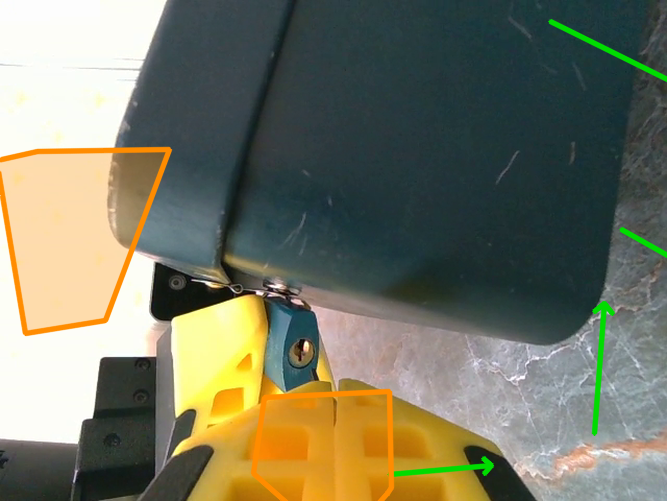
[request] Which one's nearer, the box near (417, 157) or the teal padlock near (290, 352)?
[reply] box
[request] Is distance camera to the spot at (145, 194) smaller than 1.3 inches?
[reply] no
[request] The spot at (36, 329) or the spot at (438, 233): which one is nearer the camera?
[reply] spot at (438, 233)
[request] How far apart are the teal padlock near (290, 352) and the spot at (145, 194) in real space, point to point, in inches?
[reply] 2.8
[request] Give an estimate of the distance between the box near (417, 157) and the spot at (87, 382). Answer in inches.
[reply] 29.0
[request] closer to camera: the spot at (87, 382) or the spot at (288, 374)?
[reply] spot at (288, 374)
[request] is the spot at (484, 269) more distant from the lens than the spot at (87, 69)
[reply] no
